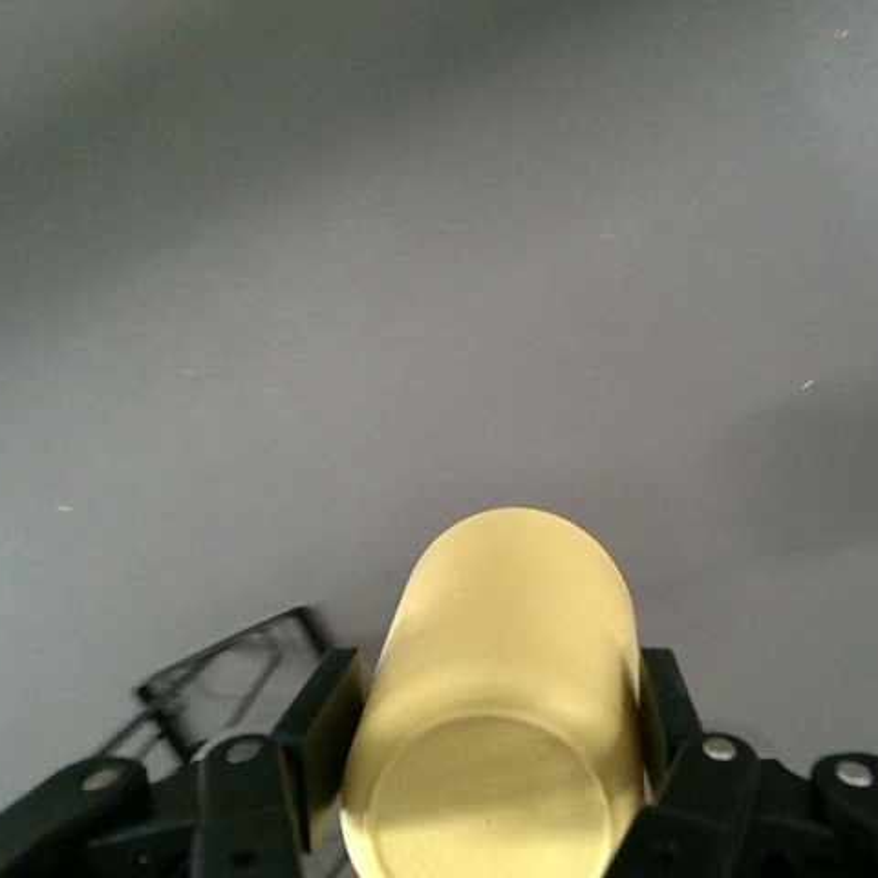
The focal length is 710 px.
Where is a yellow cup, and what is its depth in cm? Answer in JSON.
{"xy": [496, 754], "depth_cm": 12.1}
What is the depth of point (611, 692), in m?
0.13
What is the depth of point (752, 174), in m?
0.34
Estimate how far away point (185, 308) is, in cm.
39.3
